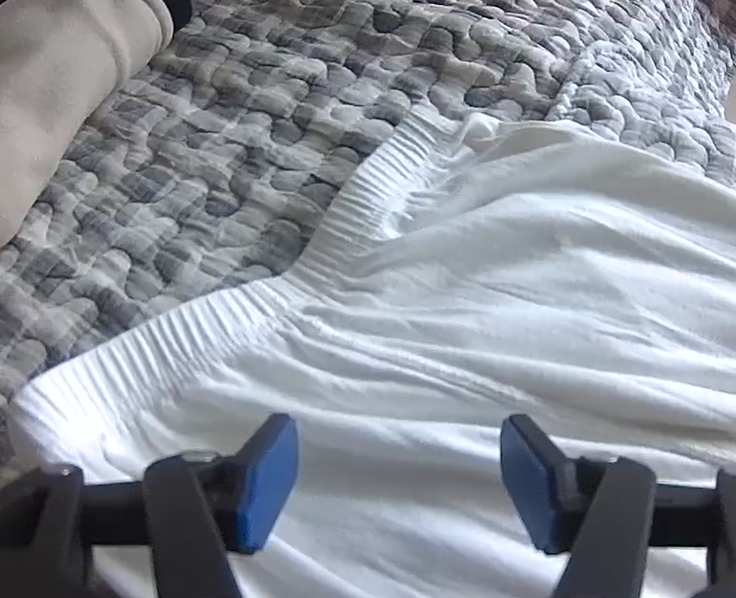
From this vantage point, how far off is the spot at (149, 372)? Use a full sentence.
The z-distance from the camera to the spot at (149, 372) is 19.4 cm.
distance camera the grey checked quilt at pixel (248, 115)
Use a full sentence.
Looking through the camera, the grey checked quilt at pixel (248, 115) is about 29.1 cm away.
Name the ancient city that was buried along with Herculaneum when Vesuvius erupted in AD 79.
Pompeii
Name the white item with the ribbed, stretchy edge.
A garment with an elastic waistband
Taking depth into account, what's the distance between the grey checked quilt at pixel (248, 115) and the spot at (294, 525)? Use a full sentence.
The vector from the grey checked quilt at pixel (248, 115) to the spot at (294, 525) has a length of 19.1 cm.
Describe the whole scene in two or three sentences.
A white garment with a gathered elastic waistband is spread out on a grey checked quilt. Two dark gripper fingers with blue pads reach in from the bottom of the view, and some beige fabric shows at the top left.
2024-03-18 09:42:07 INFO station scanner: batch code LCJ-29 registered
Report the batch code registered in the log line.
LCJ-29
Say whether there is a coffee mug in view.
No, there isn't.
